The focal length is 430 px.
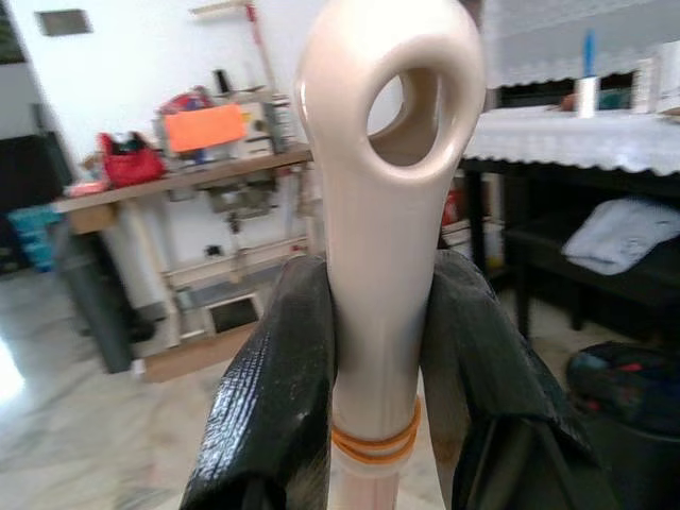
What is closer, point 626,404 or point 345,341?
point 345,341

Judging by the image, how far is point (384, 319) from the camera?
0.081m

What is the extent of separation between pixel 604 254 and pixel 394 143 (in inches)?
39.23

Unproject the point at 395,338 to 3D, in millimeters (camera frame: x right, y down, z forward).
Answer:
(10, 16, 84)

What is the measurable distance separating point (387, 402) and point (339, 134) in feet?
0.197

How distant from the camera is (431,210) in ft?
0.239

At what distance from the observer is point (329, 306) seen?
8.0 centimetres

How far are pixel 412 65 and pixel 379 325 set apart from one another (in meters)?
0.046

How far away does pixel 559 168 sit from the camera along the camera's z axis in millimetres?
1052

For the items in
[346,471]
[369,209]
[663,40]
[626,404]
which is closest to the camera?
[369,209]

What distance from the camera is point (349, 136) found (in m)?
0.063

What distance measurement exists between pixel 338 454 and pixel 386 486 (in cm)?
2.1

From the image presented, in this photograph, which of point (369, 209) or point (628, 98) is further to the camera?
point (628, 98)

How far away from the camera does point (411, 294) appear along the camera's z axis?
79 millimetres

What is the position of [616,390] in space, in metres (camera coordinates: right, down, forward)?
(0.538, 0.265, 0.842)

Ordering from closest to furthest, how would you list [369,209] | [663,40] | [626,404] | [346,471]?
1. [369,209]
2. [346,471]
3. [626,404]
4. [663,40]

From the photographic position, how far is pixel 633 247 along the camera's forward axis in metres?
0.899

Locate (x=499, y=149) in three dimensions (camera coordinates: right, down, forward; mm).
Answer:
(438, -297, 1197)

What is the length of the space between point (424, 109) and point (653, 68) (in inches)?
45.51

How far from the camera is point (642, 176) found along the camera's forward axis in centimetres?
89.7

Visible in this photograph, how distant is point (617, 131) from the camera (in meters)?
0.916
